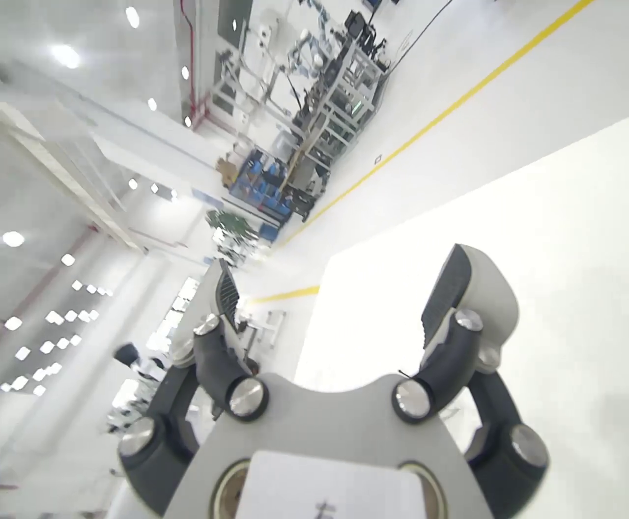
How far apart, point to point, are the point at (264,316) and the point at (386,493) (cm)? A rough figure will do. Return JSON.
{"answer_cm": 415}
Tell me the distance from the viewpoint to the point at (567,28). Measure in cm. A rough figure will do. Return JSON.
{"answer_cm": 126}
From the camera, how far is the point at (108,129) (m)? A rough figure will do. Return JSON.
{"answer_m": 4.20}
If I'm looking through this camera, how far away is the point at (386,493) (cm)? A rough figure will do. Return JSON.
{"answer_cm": 4}
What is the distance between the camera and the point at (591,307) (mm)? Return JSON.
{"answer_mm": 264}
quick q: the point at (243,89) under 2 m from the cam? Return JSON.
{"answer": false}
